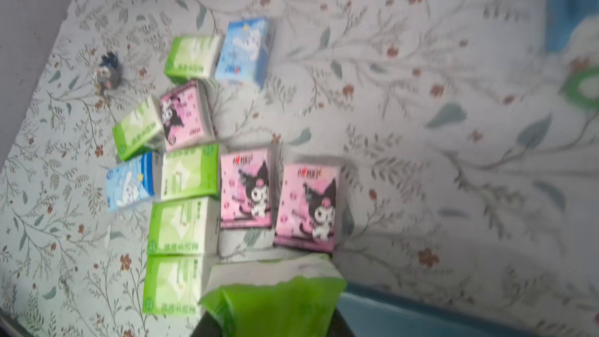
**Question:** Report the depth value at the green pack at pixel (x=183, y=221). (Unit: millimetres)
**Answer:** 265 mm

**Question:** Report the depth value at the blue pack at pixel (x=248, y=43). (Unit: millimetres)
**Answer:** 291 mm

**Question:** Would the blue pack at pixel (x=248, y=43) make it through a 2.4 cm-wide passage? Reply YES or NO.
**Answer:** NO

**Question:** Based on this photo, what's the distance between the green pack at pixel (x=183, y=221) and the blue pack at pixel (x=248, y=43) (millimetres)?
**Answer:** 194 mm

